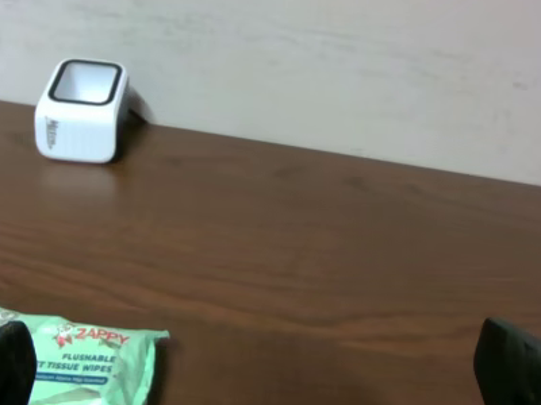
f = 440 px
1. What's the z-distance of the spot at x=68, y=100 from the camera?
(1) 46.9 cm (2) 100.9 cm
(1) 46.9 cm
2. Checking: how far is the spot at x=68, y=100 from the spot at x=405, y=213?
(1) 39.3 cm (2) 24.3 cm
(1) 39.3 cm
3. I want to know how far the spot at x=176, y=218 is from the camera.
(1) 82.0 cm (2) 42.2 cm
(2) 42.2 cm
